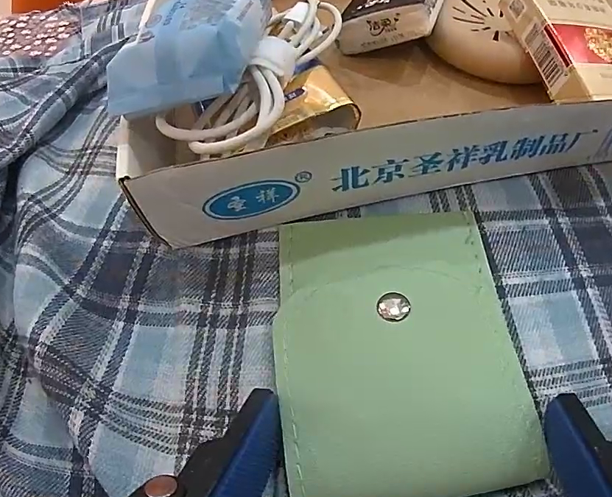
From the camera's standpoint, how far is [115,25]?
26.9 cm

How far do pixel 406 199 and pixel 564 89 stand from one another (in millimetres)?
84

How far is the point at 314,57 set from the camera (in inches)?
7.03

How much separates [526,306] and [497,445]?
0.051 meters

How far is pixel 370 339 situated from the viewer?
127 mm

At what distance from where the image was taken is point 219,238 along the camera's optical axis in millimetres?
158

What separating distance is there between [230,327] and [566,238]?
0.122 metres

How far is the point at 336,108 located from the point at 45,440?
0.156 m

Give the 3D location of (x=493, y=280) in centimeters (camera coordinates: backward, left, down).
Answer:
(-14.0, -6.1, 1.0)

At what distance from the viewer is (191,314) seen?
144 millimetres

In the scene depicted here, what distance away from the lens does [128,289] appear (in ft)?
0.508

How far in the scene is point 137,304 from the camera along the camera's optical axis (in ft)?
0.495

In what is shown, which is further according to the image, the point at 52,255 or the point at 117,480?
the point at 52,255

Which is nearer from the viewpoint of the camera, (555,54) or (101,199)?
(555,54)

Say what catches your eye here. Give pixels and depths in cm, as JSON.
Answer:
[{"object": "plaid shirt", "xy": [45, 304], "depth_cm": 13.7}, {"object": "cigarette pack", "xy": [582, 39], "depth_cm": 15.4}, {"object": "dark pack", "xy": [395, 6], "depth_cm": 18.0}, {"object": "round cream case", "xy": [487, 39], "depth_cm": 18.7}, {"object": "green pouch", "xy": [398, 370], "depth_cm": 12.0}, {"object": "cardboard box", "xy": [413, 171], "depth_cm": 14.7}]

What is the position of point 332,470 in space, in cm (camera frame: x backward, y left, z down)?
(-10.5, -0.5, 5.5)

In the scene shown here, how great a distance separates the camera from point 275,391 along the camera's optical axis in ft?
0.403

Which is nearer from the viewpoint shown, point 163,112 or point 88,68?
point 163,112
